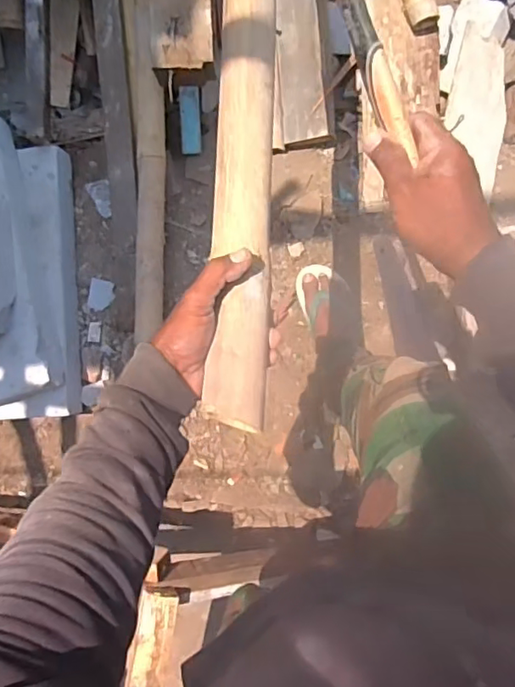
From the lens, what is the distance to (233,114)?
56.0 cm

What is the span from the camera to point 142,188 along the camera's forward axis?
1174mm

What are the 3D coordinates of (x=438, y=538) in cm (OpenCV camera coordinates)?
(17.7, 19.0, 56.1)

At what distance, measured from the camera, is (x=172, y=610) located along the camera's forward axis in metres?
0.994

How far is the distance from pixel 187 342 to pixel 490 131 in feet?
3.543

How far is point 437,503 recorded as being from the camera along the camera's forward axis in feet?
1.902

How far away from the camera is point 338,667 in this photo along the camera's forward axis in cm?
31.0

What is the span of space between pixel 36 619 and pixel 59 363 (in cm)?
87.0

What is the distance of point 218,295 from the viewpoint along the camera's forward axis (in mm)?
503

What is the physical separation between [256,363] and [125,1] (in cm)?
106.1

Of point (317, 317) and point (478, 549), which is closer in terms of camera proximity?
point (478, 549)

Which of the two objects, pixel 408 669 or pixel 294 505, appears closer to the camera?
pixel 408 669

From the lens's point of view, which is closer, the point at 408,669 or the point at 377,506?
the point at 408,669

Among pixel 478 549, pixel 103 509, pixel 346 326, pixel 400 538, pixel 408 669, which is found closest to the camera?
pixel 408 669

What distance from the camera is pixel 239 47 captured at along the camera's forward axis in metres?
0.581

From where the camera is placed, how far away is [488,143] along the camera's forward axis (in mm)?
1255

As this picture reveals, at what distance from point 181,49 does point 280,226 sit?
430 millimetres

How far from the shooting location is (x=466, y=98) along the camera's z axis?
4.138 feet

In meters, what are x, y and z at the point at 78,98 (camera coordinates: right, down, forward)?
(-0.482, -0.661, 1.453)

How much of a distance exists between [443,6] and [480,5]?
85 millimetres

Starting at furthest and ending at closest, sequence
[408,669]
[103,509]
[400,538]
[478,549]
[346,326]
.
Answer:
1. [346,326]
2. [400,538]
3. [478,549]
4. [103,509]
5. [408,669]

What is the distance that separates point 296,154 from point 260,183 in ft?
2.697

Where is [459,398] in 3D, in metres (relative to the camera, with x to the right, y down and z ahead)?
(0.230, 0.062, 0.641)
